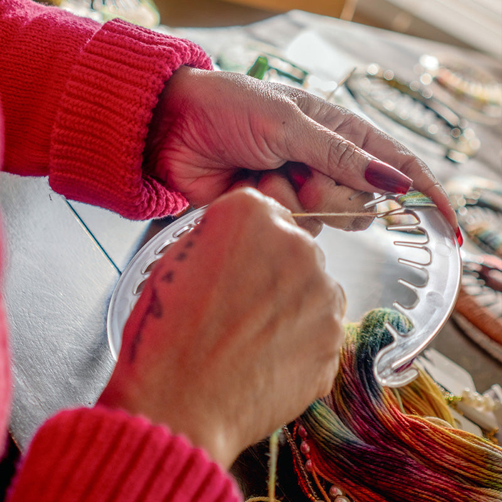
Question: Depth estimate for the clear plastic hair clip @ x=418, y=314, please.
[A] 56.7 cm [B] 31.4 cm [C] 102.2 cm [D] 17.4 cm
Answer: B

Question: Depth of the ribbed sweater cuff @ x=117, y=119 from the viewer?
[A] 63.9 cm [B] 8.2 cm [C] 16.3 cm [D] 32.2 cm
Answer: D

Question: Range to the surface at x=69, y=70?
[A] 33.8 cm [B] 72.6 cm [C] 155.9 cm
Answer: A

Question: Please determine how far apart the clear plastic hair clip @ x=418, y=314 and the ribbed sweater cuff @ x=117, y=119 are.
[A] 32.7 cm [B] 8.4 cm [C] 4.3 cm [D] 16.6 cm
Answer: D

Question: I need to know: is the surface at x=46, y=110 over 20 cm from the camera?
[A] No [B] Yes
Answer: B

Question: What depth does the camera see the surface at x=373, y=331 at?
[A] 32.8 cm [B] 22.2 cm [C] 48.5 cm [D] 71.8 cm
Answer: A

